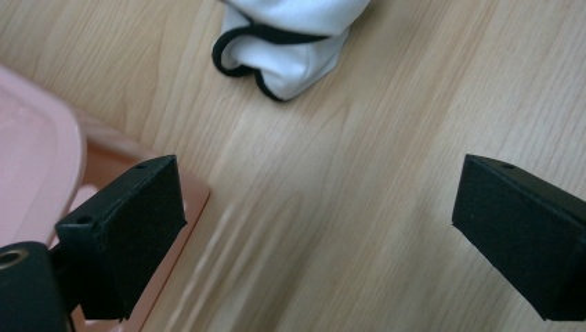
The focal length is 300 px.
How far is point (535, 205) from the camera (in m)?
0.07
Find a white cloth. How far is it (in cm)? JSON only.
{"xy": [279, 43], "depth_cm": 12.9}
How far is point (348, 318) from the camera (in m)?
0.13
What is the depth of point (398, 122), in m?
0.14
